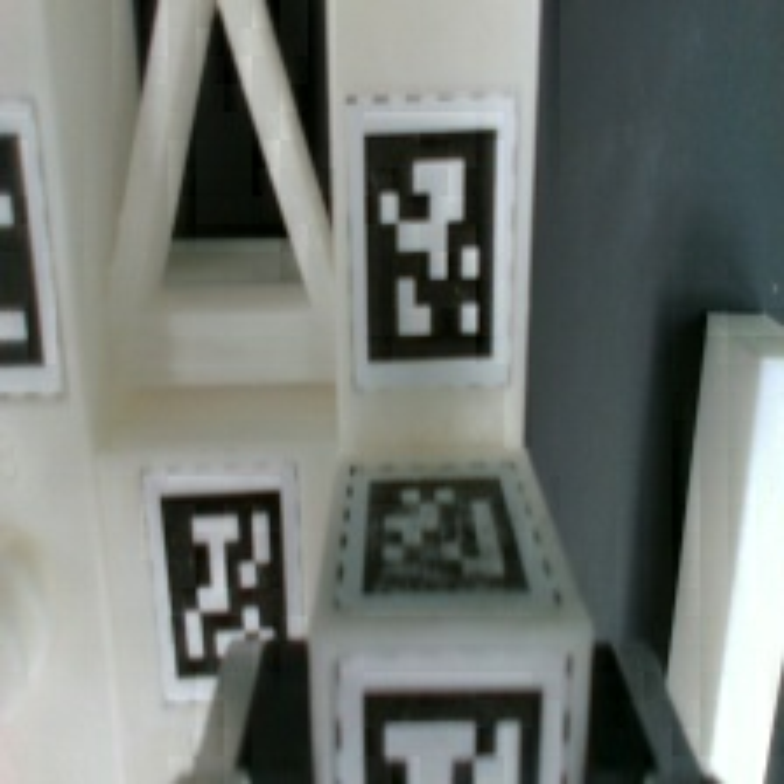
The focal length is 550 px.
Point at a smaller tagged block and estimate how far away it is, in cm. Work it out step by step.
Location: (225, 565)
Edges: (154, 587), (298, 578)
Apparent size = sqrt((298 - 154)^2 + (587 - 578)^2) = 144 px
Actual size: about 2.6 cm
Depth = focal length * actual size / apparent size = 550 * 2.6 / 144 = 9.9 cm
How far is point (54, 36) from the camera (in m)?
0.085
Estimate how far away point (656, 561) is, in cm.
20.6
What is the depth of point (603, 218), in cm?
18.3
